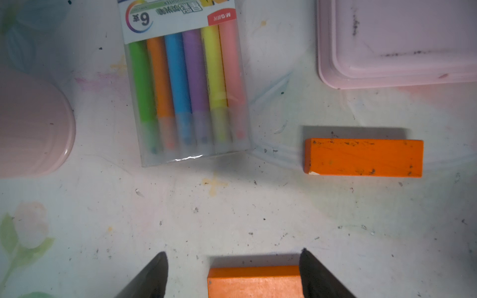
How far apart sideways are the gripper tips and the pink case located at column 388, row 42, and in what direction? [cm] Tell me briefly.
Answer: Something like 10.6 centimetres to the right.
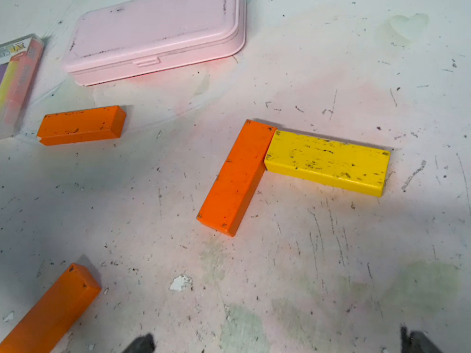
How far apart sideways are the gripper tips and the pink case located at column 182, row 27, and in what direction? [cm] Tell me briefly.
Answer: Something like 9.1 centimetres to the left.
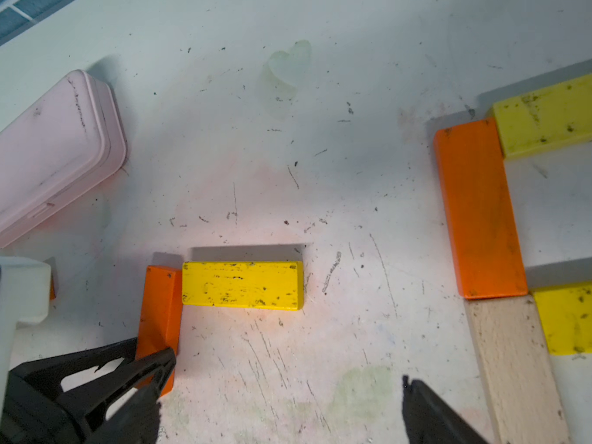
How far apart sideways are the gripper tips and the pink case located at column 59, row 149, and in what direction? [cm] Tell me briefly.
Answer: Something like 19.0 centimetres to the left.
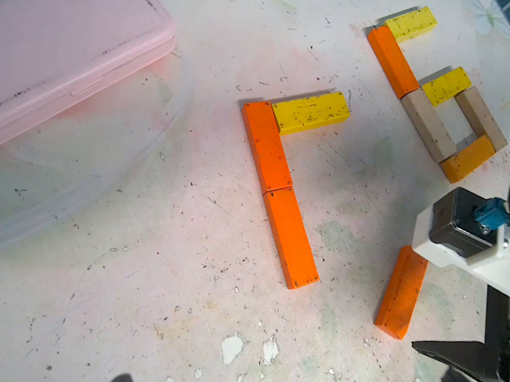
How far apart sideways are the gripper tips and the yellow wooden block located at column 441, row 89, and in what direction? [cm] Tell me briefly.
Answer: Something like 20.6 centimetres to the right.
